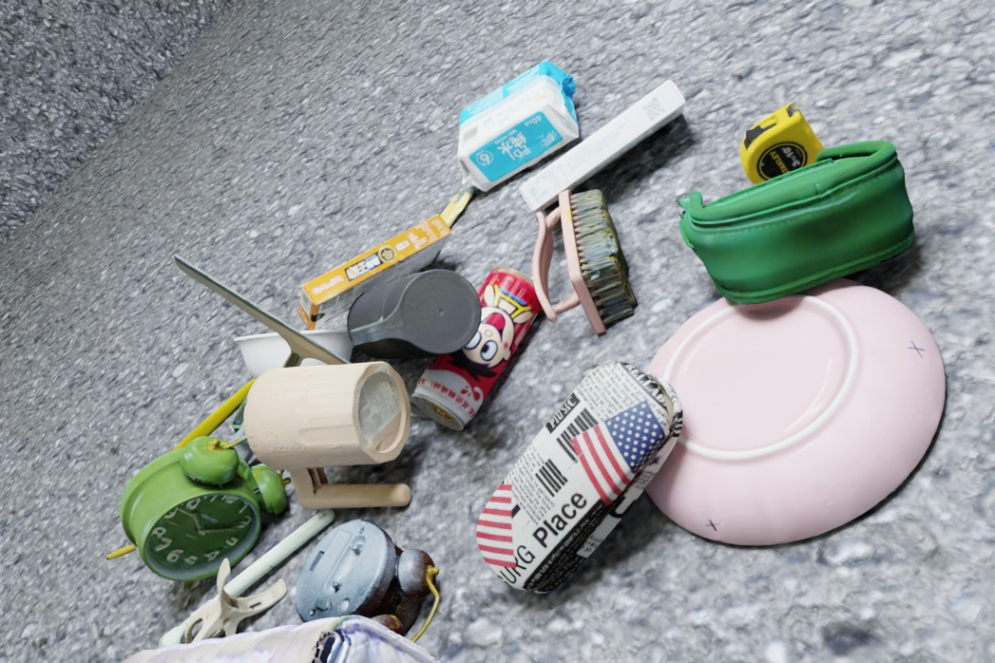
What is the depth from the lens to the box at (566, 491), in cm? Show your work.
Opposite edges: (658, 378), (500, 579)
Real span across the line of sight ≈ 15.6 cm
Span in pixels = √((658 - 500)² + (579 - 378)²) = 256 px
Focal length ≈ 870 px
Distance from the camera = focal length · real span / span in pixels = 870 · 15.6 / 256 = 53.0 cm
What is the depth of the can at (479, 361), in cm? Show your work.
Opposite edges: (526, 277), (433, 419)
Real span across the line of sight ≈ 14.0 cm
Span in pixels = √((526 - 433)² + (419 - 277)²) = 170 px
Distance from the camera = focal length · real span / span in pixels = 870 · 14.0 / 170 = 71.6 cm
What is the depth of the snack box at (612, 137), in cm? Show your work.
Opposite edges: (526, 202), (680, 92)
Real span across the line of sight ≈ 16.9 cm
Span in pixels = √((680 - 526)² + (202 - 92)²) = 189 px
Distance from the camera = focal length · real span / span in pixels = 870 · 16.9 / 189 = 77.8 cm
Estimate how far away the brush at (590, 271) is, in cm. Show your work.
Opposite edges: (559, 194), (605, 332)
Real span across the line of sight ≈ 11.9 cm
Span in pixels = √((605 - 559)² + (332 - 194)²) = 145 px
Distance from the camera = focal length · real span / span in pixels = 870 · 11.9 / 145 = 71.4 cm
